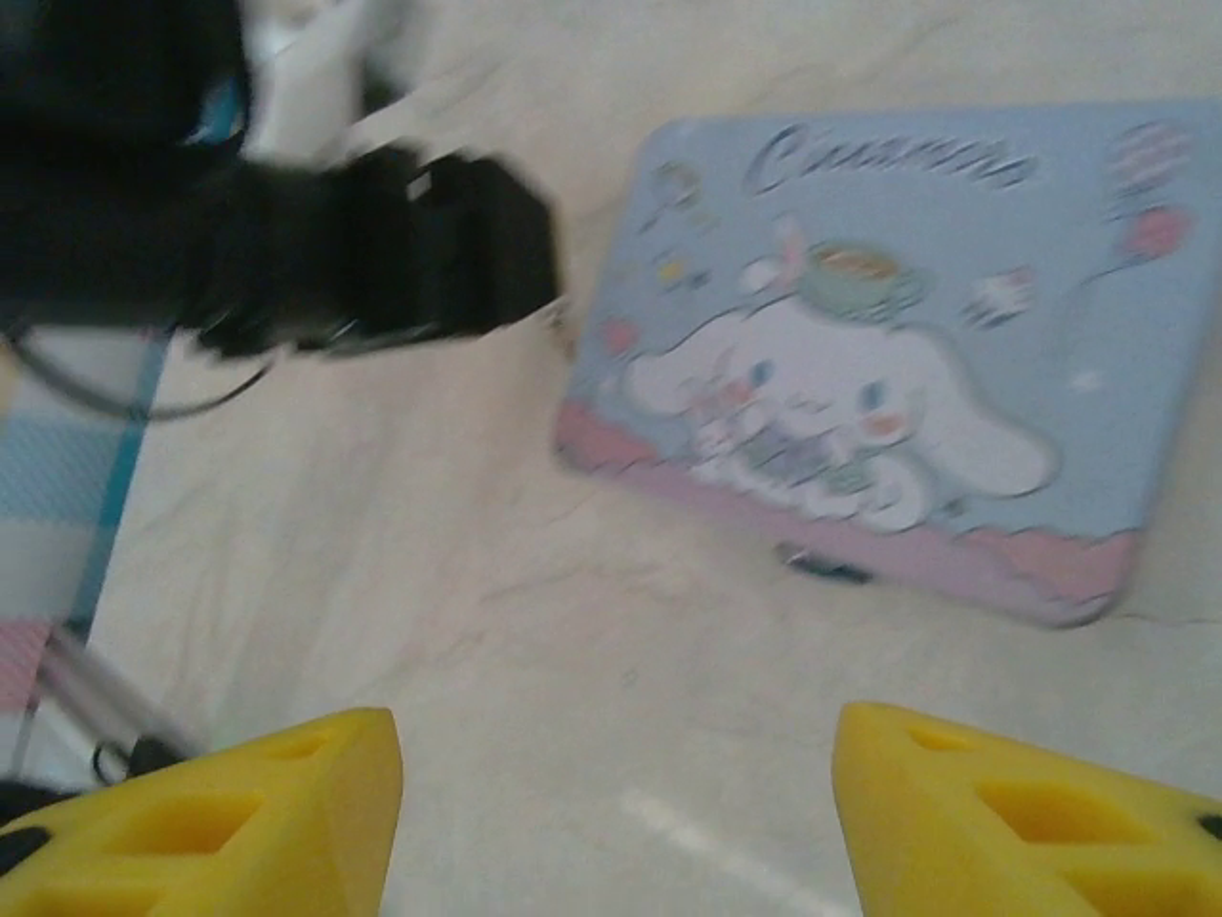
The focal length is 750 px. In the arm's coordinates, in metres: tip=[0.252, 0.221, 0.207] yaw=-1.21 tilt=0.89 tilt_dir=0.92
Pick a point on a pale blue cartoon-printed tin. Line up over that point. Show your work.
Pale blue cartoon-printed tin: pixel (898, 342)
Where the gripper would land: (934, 687)
Gap right in the picture ≈ 0.017 m, ignoring height (the point only appears left of the landing spot because of the viewpoint)
Gap up in the picture ≈ 0.092 m
Picture right, in the arm's axes = (cos(yaw), sin(yaw)) = (cos(-1.21), sin(-1.21)) = (0.353, -0.936)
Picture up, in the arm's axes = (-sin(yaw), cos(yaw)) = (0.936, 0.353)
Move = gap right × picture right + gap up × picture up = 0.017 × (0.353, -0.936) + 0.092 × (0.936, 0.353) = (0.092, 0.017) m
New position = tip + move = (0.252, 0.221) + (0.092, 0.017) = (0.344, 0.238) m
Length of the move = √(0.092² + 0.017²) = 0.094 m
Lined up to begin with (within 0.02 m)? 0.094 ≥ 0.02, so no
